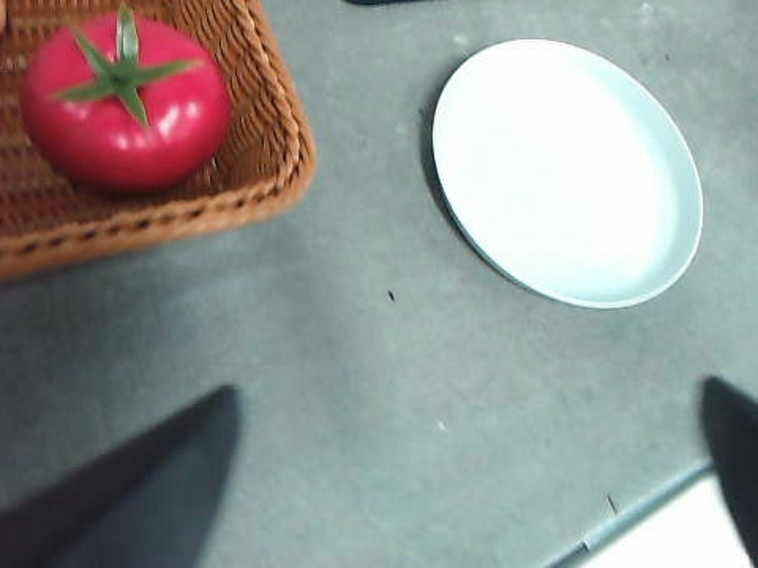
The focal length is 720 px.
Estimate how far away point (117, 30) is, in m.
0.30
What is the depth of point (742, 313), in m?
0.47
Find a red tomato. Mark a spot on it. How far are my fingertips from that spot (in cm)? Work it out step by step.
Where the fingertips would meet: pixel (478, 400), depth: about 12.3 cm
Red tomato: pixel (147, 117), depth: about 29.5 cm
Forward = object depth - fingertip depth = 29.5 - 12.3 = 17.2 cm
Right of the fingertips: about -13.4 cm
Down from the fingertips: about -7.5 cm
Straight-line distance = sqrt(forward^2 + right^2 + down^2) = sqrt(17.2^2 + (-13.4)^2 + (-7.5)^2) = 23.1 cm
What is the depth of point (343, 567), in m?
0.32
